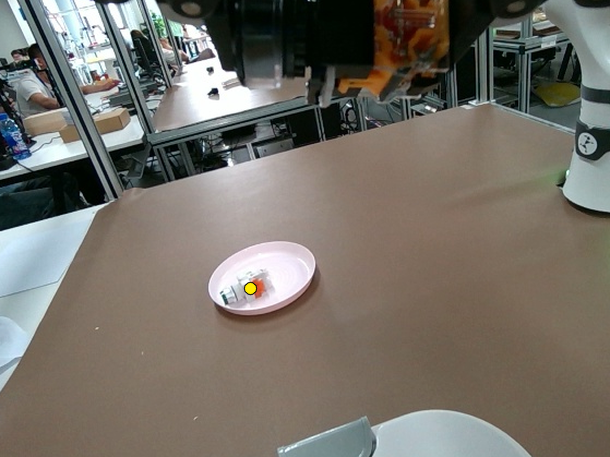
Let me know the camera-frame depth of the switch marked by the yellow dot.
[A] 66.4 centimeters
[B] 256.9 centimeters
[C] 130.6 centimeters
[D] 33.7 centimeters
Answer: A
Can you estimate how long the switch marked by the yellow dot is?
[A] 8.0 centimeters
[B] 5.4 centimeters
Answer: A
